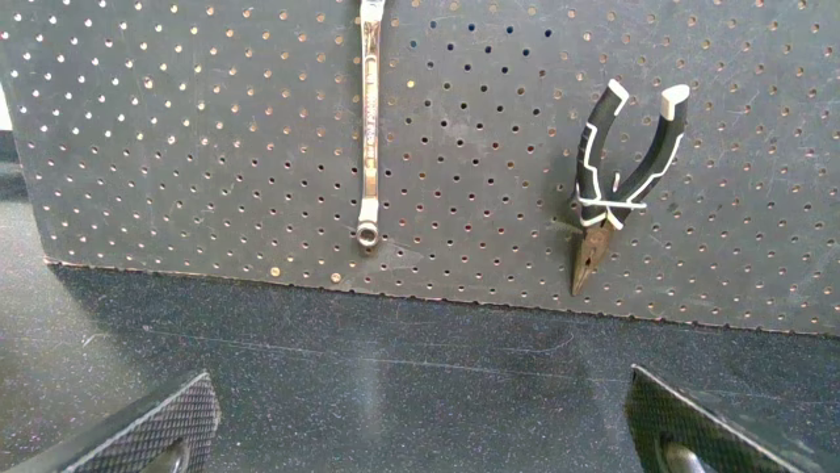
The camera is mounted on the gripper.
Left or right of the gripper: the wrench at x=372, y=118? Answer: The wrench at x=372, y=118 lies to the gripper's left.
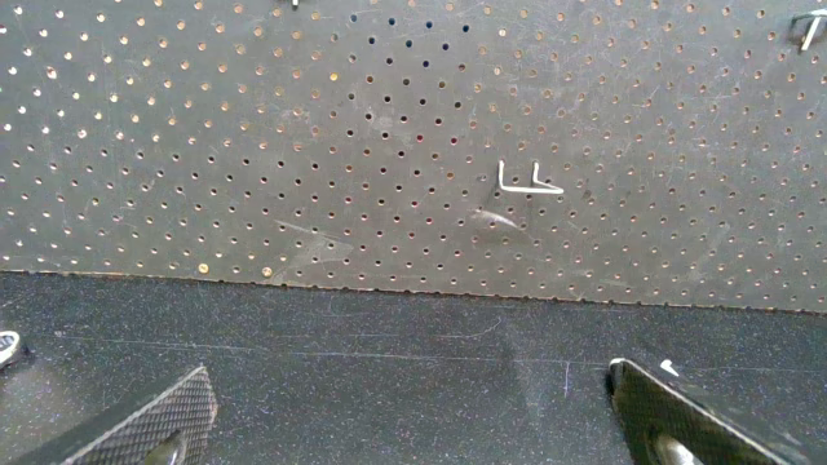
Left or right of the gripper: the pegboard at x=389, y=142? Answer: The pegboard at x=389, y=142 lies to the gripper's left.
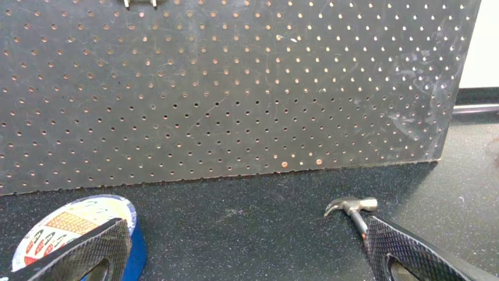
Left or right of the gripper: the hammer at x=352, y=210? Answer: The hammer at x=352, y=210 lies to the gripper's right.
